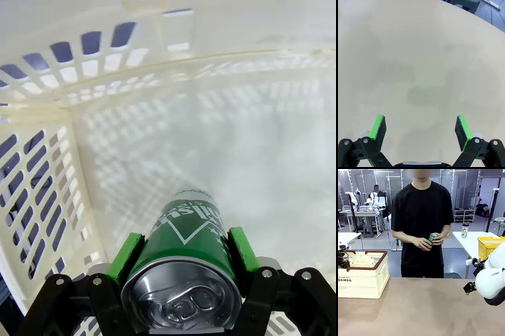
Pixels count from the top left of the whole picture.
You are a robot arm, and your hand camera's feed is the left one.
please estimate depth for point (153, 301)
Along the camera's viewing axis, point (153, 301) is 3.8 in out.

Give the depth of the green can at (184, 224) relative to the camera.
The green can at (184, 224) lies at roughly 5.1 in from the camera.

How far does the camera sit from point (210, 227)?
From the look of it, point (210, 227) is 5.3 in from the camera.

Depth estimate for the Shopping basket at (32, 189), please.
From the look of it, the Shopping basket at (32, 189) is 6.0 in from the camera.

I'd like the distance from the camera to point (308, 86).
From the lens, point (308, 86) is about 8.2 in away.

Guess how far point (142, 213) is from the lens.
The range from the camera to point (142, 213) is 9.4 in.

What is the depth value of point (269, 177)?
Point (269, 177) sits 9.0 in from the camera.

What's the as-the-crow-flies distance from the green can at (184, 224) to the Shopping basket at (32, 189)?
The actual distance between the green can at (184, 224) and the Shopping basket at (32, 189) is close to 4.1 in.

